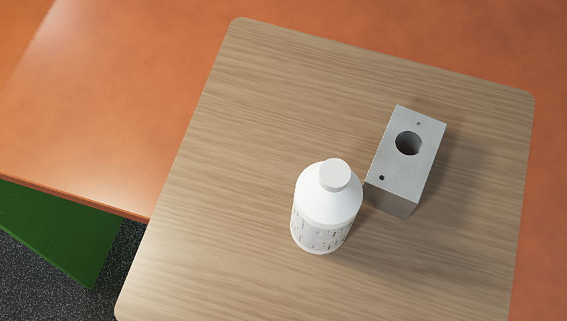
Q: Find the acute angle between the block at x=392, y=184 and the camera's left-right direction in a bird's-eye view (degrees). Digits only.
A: 66
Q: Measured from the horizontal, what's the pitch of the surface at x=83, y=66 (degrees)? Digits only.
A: 0
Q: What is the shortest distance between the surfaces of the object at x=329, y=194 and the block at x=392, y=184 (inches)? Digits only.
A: 0.9
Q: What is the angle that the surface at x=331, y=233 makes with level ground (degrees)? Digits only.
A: 90
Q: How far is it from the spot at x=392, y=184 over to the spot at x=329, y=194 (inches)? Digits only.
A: 4.9
